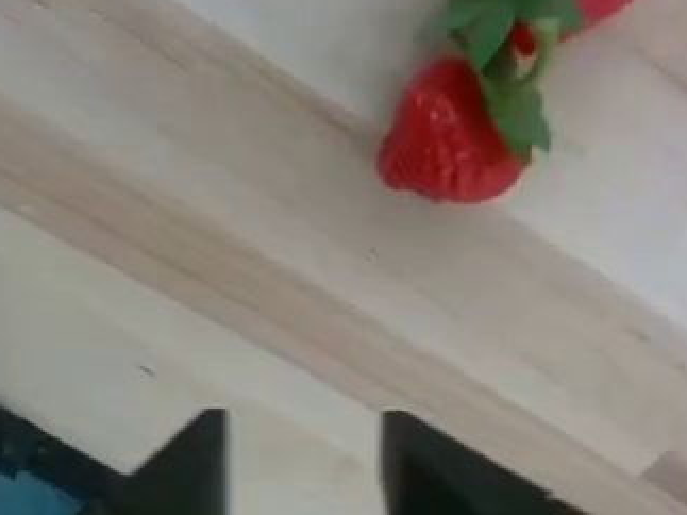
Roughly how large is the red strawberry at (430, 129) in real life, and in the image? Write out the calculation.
Real span ~ 3.0 cm
Opposite edges: (406, 88), (473, 201)
Span in pixels = sqrt((473 - 406)**2 + (201 - 88)**2) = 131 px
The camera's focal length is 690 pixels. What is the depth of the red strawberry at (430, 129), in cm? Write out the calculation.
Depth = focal length * real span / span in pixels = 690 * 3.0 / 131 = 15.8 cm
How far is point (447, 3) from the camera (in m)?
0.158
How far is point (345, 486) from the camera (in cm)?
22.5
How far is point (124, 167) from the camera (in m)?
0.189
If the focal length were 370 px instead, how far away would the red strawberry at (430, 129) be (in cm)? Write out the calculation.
Depth = focal length * real span / span in pixels = 370 * 3.0 / 131 = 8.5 cm
